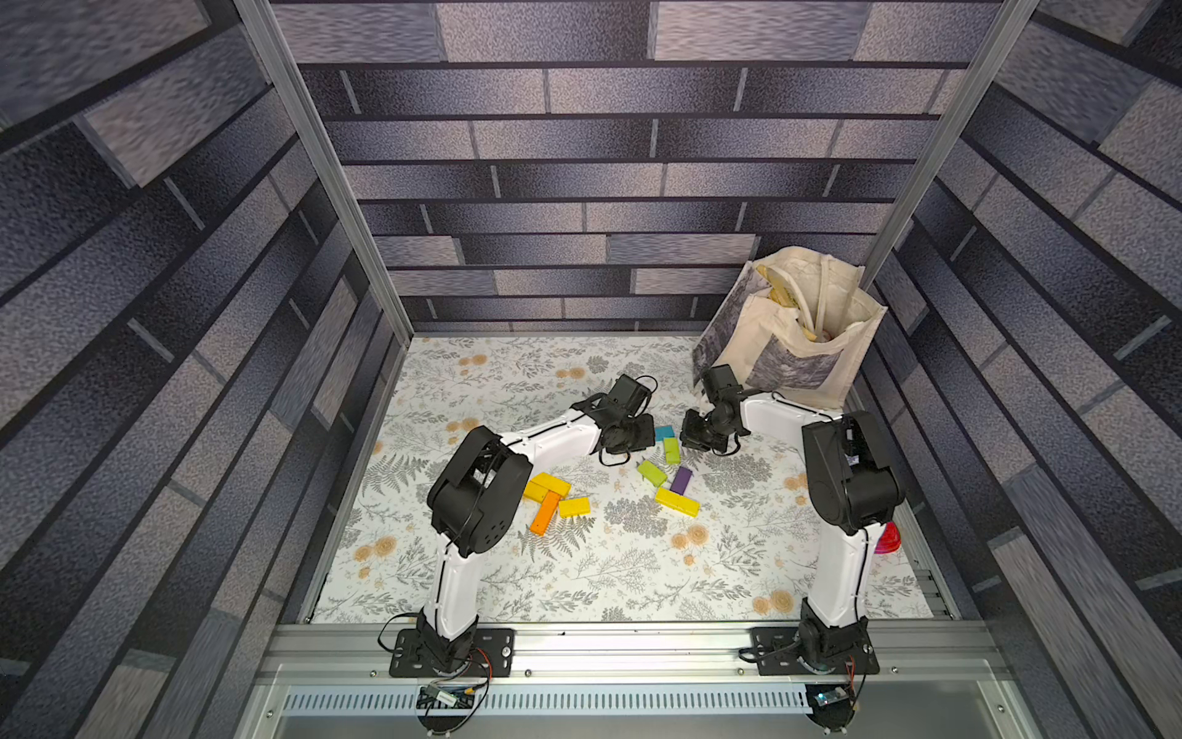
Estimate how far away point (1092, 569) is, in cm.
61.2
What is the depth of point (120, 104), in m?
0.510
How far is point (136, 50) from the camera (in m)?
0.528
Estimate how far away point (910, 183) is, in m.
0.923
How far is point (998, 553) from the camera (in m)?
0.754
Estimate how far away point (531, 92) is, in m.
0.819
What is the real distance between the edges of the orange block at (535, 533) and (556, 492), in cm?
9.0
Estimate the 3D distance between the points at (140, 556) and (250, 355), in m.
0.301
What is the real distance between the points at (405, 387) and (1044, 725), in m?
1.351
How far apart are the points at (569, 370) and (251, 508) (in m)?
0.694
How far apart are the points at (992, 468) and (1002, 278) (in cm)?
32.1
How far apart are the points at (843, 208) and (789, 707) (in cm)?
97.7
